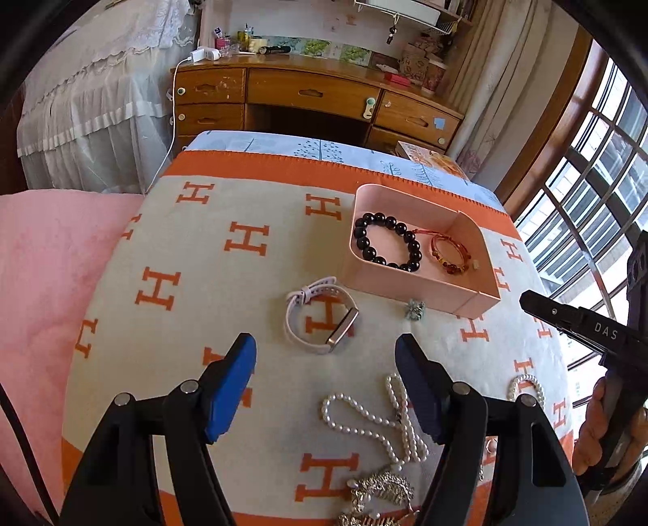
### Please report the distance between the lens and point [467, 335]. Measure in m.
0.244 m.

### camera to point [290, 308] distance pls
Measure in m.
0.212 m.

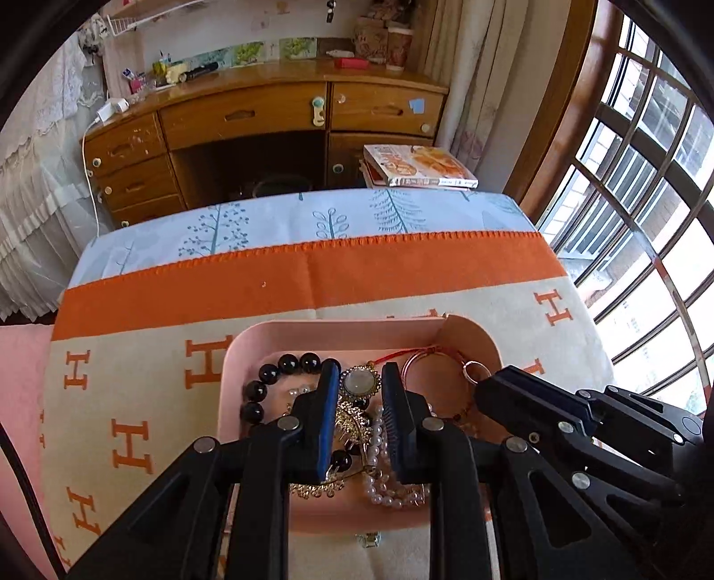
### Please report the distance between the lens and point [513, 160]. Measure in m.
0.614 m.

### camera to point [369, 99] distance pls
Measure in m.
0.609 m.

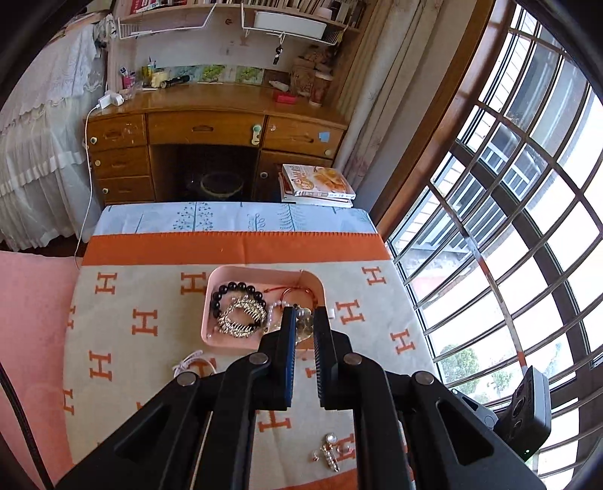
### Please report the distance between the lens and point [381, 77]. Measure in m.
0.662 m.

### camera to point [267, 320] distance pls
Measure in m.
0.345 m.

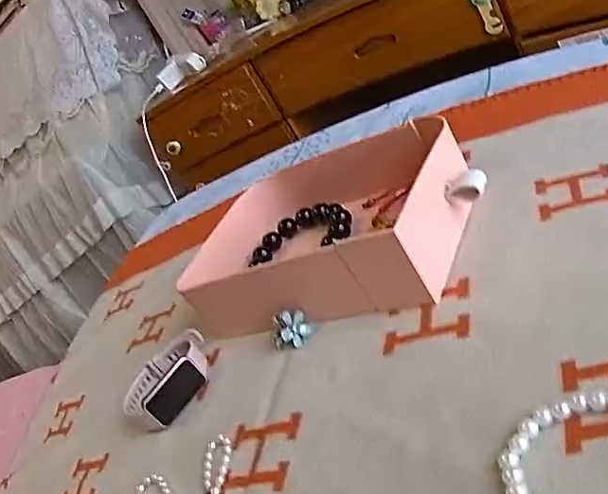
### Please report the distance between the lens and point [235, 278]. Measure in m.
0.340 m.

### camera to point [21, 117] distance pls
Measure in m.
1.506 m.

